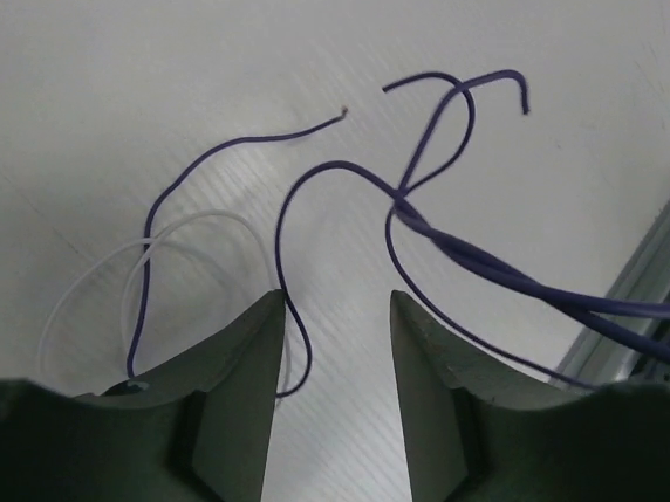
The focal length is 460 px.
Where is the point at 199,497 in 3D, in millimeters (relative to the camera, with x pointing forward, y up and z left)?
(69, -37, 20)

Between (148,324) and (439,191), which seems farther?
(439,191)

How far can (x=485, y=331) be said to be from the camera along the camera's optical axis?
8.77 inches

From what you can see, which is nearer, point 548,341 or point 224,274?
point 224,274

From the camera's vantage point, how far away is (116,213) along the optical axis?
15.3 centimetres

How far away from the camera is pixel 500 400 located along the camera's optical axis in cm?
6.4

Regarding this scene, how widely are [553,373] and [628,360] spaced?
6.1 cm

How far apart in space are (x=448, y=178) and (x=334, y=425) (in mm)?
121

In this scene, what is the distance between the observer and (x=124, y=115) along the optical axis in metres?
0.155

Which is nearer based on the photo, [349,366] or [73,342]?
[73,342]

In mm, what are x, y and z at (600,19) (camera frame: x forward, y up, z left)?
(267, 137, -157)

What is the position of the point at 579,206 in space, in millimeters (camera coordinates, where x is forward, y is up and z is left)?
(255, 25, -137)

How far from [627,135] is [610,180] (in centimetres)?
3.4

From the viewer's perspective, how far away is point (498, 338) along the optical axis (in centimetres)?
22.7

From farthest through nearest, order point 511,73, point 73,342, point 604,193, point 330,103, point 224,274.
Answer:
point 604,193
point 511,73
point 330,103
point 224,274
point 73,342

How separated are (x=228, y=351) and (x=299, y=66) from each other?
130 millimetres

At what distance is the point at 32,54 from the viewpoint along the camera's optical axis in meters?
0.144

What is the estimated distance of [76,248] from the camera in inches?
5.82

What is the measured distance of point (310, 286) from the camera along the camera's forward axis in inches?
7.21

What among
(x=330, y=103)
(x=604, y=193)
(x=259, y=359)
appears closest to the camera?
(x=259, y=359)

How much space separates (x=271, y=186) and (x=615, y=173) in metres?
0.215

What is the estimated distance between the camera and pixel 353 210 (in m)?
0.192

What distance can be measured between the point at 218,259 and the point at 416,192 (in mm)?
93
